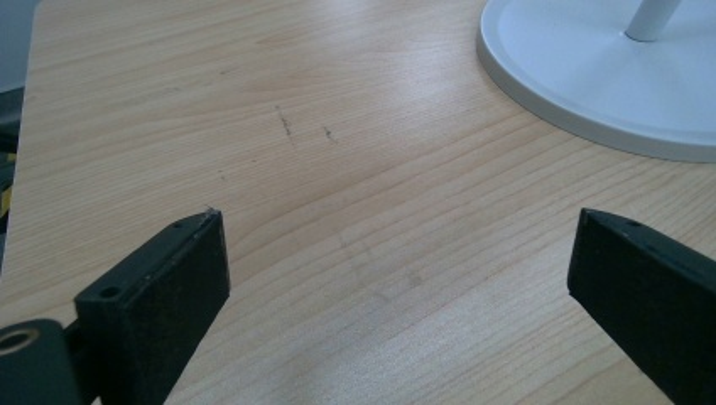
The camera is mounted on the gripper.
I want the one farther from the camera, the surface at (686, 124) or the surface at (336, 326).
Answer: The surface at (686, 124)
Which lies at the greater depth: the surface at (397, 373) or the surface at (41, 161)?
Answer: The surface at (41, 161)
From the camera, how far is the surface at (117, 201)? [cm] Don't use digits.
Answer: Nineteen centimetres
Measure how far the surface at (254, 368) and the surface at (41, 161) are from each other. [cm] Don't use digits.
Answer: Eighteen centimetres
